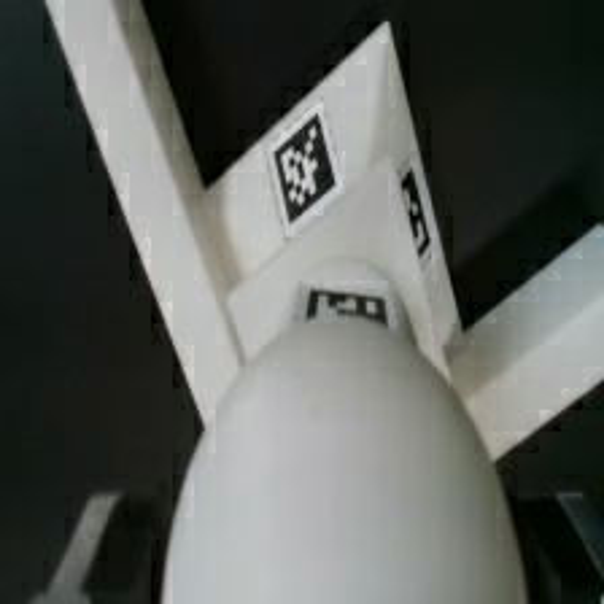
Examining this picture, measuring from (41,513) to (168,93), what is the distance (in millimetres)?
143

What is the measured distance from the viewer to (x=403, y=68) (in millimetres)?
178

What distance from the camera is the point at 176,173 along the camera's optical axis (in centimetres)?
16.1

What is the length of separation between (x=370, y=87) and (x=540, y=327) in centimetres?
8.8

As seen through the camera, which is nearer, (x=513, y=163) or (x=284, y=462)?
(x=284, y=462)

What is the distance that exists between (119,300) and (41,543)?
0.303ft

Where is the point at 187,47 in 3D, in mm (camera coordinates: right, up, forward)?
(-49, 58, 177)

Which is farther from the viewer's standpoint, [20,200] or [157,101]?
[20,200]

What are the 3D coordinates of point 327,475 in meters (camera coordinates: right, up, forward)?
(0.003, -0.016, 0.068)

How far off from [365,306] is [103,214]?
137 mm

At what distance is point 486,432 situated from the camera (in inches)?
6.91

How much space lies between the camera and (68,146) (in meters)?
0.18

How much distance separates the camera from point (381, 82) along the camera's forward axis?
16.6 cm

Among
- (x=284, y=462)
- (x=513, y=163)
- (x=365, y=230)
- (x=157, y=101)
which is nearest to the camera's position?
(x=284, y=462)

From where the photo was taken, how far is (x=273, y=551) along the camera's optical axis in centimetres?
6.4

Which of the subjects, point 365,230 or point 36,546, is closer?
point 365,230

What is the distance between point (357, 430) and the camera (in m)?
0.07

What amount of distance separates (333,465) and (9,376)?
20.2 cm

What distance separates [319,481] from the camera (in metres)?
0.07

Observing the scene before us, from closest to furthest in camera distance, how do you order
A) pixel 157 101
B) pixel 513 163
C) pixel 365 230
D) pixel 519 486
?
pixel 365 230 → pixel 157 101 → pixel 513 163 → pixel 519 486

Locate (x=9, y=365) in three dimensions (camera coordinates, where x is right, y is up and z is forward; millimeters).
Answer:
(-143, -18, 205)

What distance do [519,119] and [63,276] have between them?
0.21 m

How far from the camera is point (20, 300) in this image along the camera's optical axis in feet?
0.65
